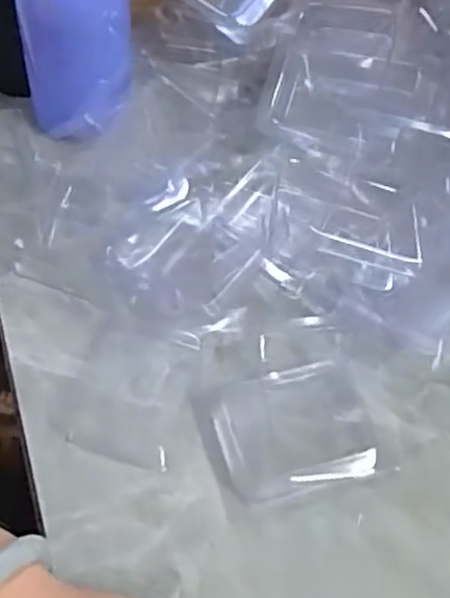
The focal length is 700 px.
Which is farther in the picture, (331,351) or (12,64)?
(12,64)

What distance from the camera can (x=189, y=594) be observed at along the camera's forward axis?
13.22 inches

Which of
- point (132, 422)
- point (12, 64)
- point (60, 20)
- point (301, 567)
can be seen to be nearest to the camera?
point (301, 567)

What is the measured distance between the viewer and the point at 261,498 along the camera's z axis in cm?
36.1

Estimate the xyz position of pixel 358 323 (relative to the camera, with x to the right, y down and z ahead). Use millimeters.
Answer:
(77, 13, 417)

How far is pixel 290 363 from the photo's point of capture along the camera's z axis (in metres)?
0.41

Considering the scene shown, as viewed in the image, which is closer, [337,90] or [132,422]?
[132,422]

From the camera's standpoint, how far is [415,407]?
1.327ft

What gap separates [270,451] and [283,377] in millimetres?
43

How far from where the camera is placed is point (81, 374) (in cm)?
39.7

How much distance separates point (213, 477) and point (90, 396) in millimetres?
80

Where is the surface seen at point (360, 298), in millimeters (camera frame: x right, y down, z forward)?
(78, -1, 419)

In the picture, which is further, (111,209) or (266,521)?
(111,209)

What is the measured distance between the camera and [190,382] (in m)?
0.40

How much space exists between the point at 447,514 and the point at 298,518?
75 millimetres

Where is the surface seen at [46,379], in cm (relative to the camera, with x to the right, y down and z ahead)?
(-10.0, 4.4, 39.3)

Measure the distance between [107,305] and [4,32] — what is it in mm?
245

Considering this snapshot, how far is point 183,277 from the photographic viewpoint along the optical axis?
16.85 inches

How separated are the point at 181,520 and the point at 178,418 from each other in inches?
2.13

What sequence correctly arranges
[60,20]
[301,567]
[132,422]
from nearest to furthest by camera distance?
1. [301,567]
2. [132,422]
3. [60,20]

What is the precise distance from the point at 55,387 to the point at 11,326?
0.05 meters

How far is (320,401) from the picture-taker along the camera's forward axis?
0.40 metres

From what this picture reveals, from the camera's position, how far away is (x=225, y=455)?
0.38 metres
